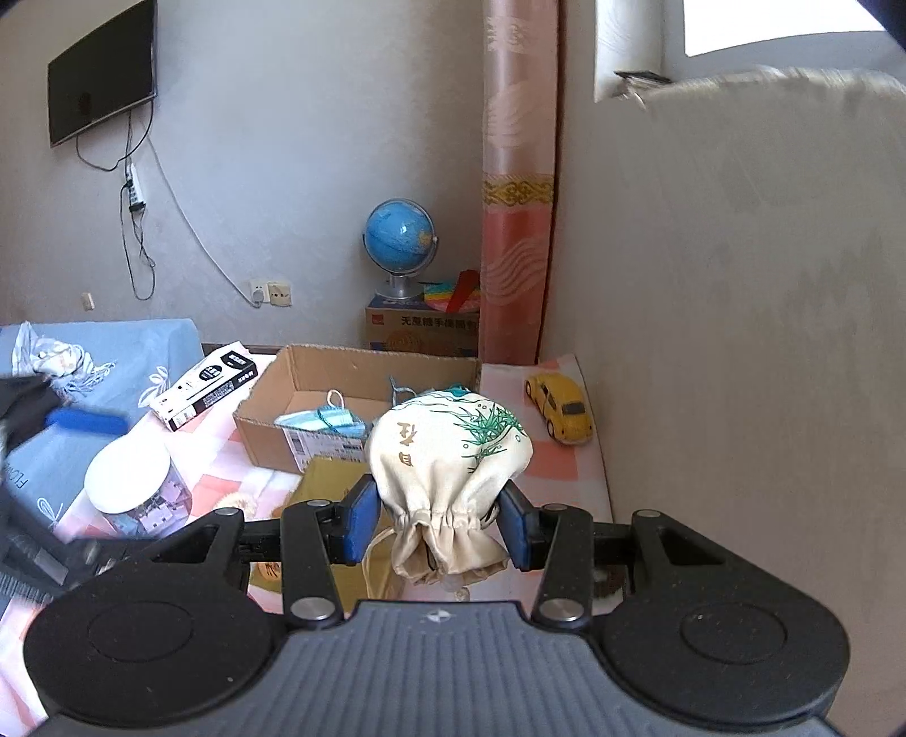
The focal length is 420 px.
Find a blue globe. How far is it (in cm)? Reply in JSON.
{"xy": [397, 236], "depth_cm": 107.3}
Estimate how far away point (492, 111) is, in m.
0.684
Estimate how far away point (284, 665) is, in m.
0.044
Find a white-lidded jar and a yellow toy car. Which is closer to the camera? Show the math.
White-lidded jar: at (133, 482), depth ≈ 29.4 cm
Yellow toy car: at (558, 397), depth ≈ 44.6 cm
Comparison: 29.4 < 44.6
Answer: white-lidded jar
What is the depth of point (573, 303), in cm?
63.4
